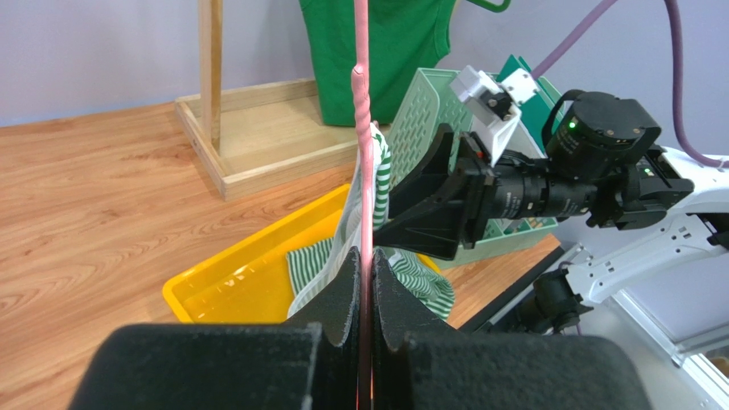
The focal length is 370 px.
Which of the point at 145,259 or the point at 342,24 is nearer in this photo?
the point at 145,259

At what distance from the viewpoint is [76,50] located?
61.7 cm

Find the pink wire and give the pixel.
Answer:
[365,146]

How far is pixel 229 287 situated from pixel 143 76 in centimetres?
46.3

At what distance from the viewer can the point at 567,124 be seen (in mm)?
292

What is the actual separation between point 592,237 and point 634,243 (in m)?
0.357

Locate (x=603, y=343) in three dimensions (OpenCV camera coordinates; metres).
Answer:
(0.021, 0.012, 0.033)

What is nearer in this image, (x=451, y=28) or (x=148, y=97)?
(x=148, y=97)

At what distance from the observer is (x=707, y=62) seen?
2.051 ft

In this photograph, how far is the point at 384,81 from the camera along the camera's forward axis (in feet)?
2.555

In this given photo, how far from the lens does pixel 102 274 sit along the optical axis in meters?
0.536

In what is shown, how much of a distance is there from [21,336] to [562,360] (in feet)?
2.121

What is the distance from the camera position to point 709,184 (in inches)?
13.93

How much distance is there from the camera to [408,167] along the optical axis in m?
0.694

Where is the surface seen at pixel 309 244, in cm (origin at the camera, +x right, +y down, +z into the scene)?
(-10.9, 6.5, 67.0)

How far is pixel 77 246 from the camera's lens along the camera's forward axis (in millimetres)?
548

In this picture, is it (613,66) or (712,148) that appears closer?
(712,148)

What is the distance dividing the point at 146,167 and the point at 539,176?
654 mm
